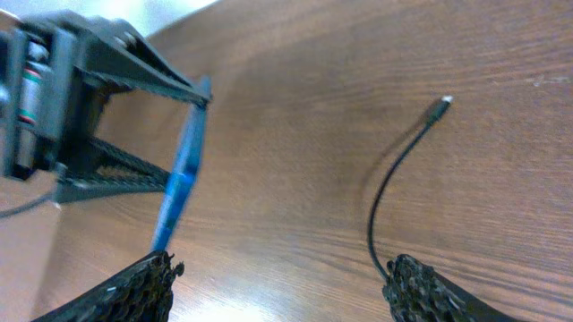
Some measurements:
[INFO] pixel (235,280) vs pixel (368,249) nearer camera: pixel (368,249)
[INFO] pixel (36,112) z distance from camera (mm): 162
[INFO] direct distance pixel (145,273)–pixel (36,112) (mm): 144
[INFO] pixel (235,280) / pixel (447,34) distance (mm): 340
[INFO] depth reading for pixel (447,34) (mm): 266
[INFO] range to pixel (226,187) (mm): 392
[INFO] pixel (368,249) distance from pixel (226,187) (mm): 206
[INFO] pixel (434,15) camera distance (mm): 278
